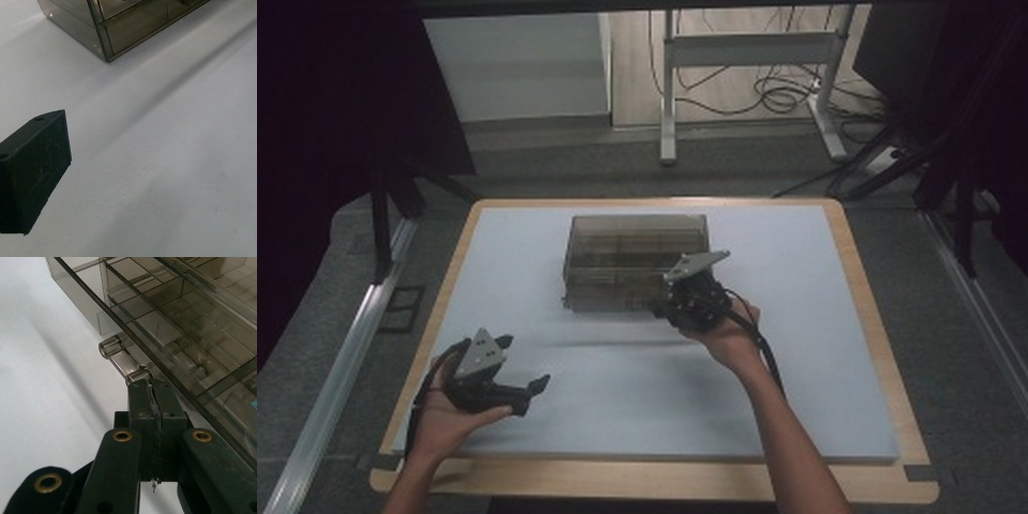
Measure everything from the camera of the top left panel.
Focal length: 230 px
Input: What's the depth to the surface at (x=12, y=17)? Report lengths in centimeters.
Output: 30.6 cm
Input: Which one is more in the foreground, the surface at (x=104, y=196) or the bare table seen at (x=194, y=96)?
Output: the surface at (x=104, y=196)
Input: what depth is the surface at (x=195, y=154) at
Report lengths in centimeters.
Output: 15.3 cm
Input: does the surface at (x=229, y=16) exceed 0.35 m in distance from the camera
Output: no
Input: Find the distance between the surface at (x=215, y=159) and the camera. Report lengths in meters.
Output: 0.148 m
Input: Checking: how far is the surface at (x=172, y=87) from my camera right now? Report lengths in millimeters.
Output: 192 mm
